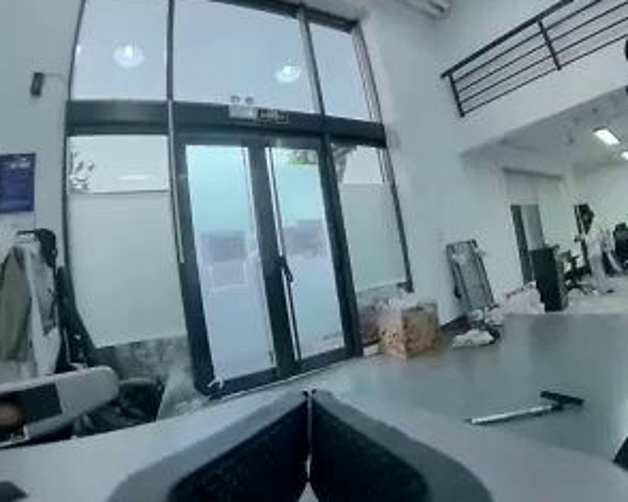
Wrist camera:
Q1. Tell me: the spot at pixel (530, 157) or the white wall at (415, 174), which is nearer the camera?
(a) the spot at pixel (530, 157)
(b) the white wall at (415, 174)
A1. b

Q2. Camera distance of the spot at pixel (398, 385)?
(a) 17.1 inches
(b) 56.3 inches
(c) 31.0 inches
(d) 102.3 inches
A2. d

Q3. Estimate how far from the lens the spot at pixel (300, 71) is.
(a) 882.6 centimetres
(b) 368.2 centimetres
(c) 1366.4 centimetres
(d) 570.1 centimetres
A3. b

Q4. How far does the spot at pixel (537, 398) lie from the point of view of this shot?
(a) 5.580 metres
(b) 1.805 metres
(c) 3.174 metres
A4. b

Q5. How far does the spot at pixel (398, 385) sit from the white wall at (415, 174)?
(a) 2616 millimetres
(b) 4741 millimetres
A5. a

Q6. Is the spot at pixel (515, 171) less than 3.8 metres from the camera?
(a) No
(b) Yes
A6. a

